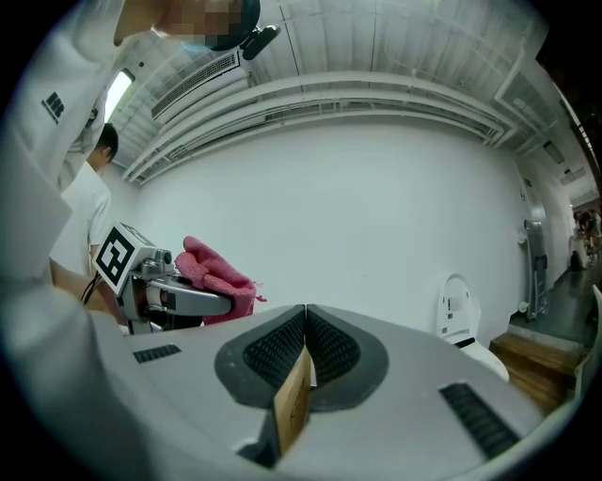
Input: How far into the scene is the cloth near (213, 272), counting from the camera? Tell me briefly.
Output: From where the picture was taken, the cloth near (213, 272) is about 15.0 centimeters away.
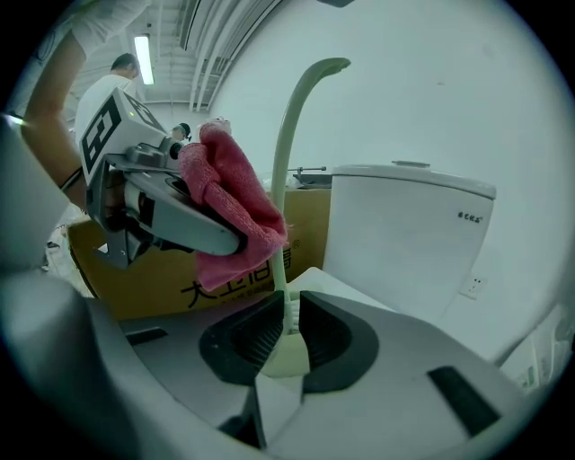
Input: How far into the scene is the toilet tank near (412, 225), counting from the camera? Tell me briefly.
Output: From where the picture was taken, the toilet tank near (412, 225) is about 20.7 centimeters away.
